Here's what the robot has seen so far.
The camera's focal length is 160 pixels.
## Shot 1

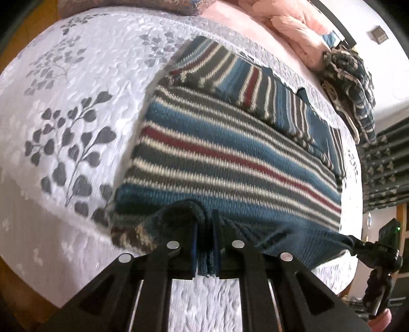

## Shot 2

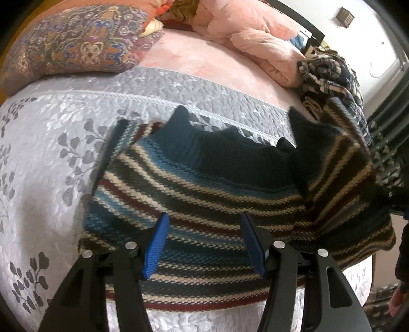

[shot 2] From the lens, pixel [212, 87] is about 36.3 centimeters away.
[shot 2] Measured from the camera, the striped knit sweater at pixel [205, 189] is 19.8 centimeters away.
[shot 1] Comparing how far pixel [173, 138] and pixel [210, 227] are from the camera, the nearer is pixel [210, 227].
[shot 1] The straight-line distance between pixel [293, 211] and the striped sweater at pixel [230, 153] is 15.2 centimeters.
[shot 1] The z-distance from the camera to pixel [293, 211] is 23.5 centimeters.
